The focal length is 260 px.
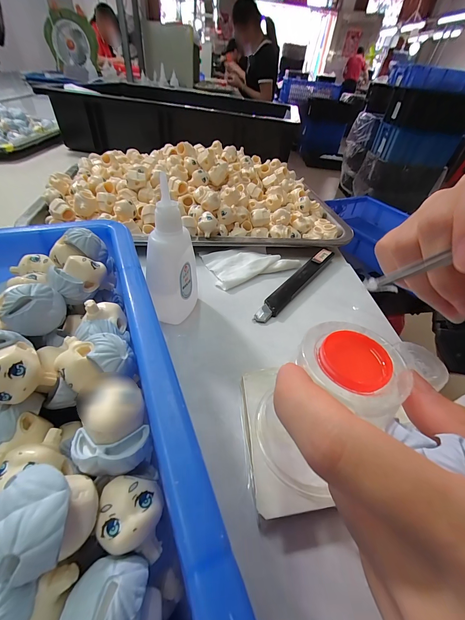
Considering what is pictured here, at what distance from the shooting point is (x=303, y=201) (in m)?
0.329

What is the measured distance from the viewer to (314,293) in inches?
9.64

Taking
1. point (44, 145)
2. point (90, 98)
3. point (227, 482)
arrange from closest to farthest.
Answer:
point (227, 482)
point (90, 98)
point (44, 145)

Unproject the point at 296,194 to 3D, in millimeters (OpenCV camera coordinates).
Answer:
(83, -151, 346)

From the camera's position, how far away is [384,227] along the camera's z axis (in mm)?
743

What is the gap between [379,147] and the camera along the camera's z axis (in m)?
2.210

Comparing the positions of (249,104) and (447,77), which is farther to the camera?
(447,77)

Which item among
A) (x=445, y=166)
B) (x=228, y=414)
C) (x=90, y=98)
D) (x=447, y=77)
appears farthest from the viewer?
(x=445, y=166)

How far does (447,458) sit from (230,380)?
114mm

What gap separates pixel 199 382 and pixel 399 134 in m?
2.637

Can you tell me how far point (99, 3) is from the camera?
1848 millimetres

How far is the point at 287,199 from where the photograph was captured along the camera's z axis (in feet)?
1.154

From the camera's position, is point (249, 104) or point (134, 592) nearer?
point (134, 592)

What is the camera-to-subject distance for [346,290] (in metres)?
0.251

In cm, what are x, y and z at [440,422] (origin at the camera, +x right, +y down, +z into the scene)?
(6.8, 3.7, 8.6)

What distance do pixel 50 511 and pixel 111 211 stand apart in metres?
0.273

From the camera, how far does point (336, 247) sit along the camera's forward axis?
286 millimetres

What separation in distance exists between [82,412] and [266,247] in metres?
0.233

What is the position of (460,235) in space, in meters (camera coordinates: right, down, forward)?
(0.083, -0.027, 0.096)

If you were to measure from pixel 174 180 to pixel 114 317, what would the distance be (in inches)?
8.43

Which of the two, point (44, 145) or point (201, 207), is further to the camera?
point (44, 145)

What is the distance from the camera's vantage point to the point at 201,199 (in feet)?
0.889

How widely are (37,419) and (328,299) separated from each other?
0.220 meters
